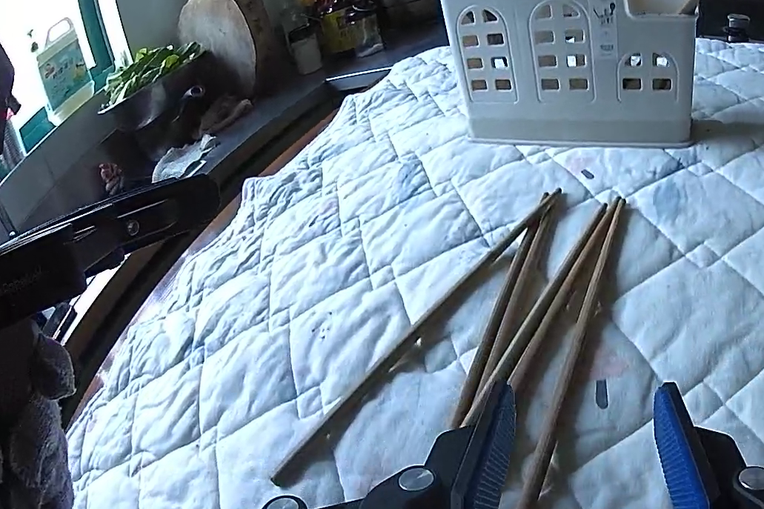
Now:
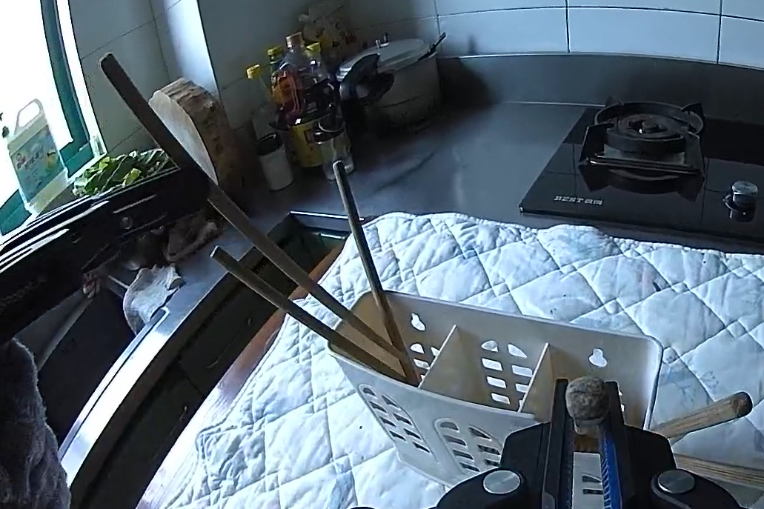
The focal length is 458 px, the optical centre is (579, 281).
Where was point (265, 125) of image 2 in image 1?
[295, 22]
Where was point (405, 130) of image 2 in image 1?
[426, 23]
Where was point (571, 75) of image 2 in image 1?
out of view
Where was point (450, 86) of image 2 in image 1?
out of view
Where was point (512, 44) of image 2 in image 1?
out of view
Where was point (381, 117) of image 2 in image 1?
[404, 11]
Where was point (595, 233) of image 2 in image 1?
hidden
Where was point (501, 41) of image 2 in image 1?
out of view
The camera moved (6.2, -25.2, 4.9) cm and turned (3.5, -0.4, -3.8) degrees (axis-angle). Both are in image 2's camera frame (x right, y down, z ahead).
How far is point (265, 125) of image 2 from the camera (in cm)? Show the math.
Same point in image 1: (295, 22)
Lens distortion: too large to triangulate
Estimated depth ≈ 75.0 cm
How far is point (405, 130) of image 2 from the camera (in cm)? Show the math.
Same point in image 1: (426, 23)
Lens distortion: too large to triangulate
Estimated depth ≈ 92.3 cm
